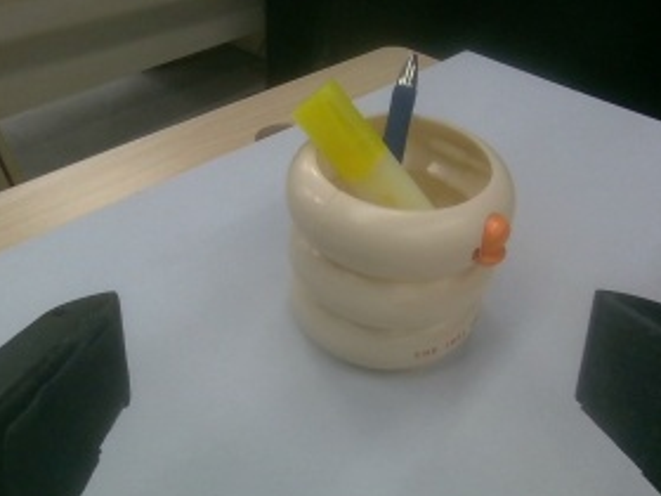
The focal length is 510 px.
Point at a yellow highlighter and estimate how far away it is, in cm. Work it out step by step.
Position in the image: (345, 138)
Edge pixels: (341, 175), (384, 141)
Apparent size = sqrt((384 - 341)^2 + (175 - 141)^2) = 55 px
Real size: about 2.3 cm
Depth = focal length * real size / apparent size = 510 * 2.3 / 55 = 21.3 cm
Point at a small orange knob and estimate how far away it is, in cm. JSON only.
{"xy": [487, 256], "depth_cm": 20.8}
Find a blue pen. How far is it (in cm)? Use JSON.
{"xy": [404, 93], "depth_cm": 24.2}
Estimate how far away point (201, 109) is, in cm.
183.1
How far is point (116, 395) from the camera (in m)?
0.09
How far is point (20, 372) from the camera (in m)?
0.07
